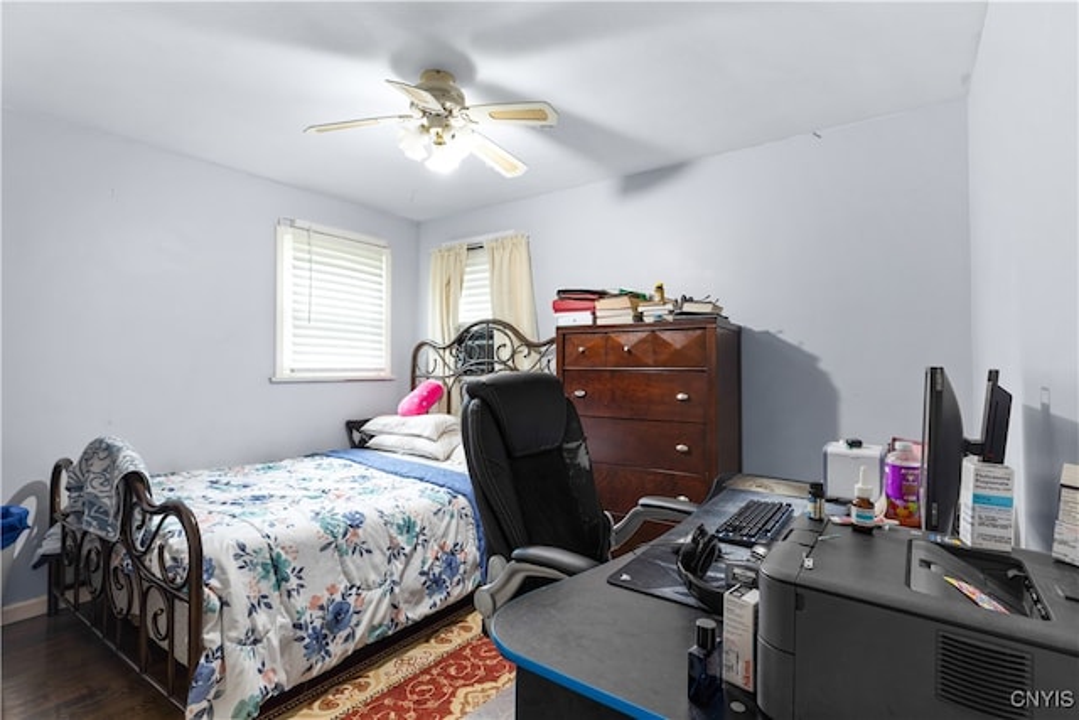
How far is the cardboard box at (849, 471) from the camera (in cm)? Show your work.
Opposite edges: (849, 439), (849, 501)
Actual size ≈ 22.9 cm
Apparent size = 501 - 439 = 62 px
Focal length ≈ 520 px
Depth = focal length × actual size / apparent size = 520 × 22.9 / 62 = 192.1 cm
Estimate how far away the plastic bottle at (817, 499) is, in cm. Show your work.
Opposite edges: (816, 481), (816, 520)
Actual size ≈ 8.6 cm
Apparent size = 520 - 481 = 39 px
Depth = focal length × actual size / apparent size = 520 × 8.6 / 39 = 114.7 cm
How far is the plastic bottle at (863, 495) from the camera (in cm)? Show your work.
Opposite edges: (863, 467), (863, 530)
Actual size ≈ 11.9 cm
Apparent size = 530 - 467 = 63 px
Depth = focal length × actual size / apparent size = 520 × 11.9 / 63 = 98.2 cm
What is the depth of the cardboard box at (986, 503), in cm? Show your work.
Opposite edges: (987, 462), (986, 549)
Actual size ≈ 15.7 cm
Apparent size = √((987 - 986)² + (549 - 462)²) = 87 px
Depth = focal length × actual size / apparent size = 520 × 15.7 / 87 = 93.8 cm
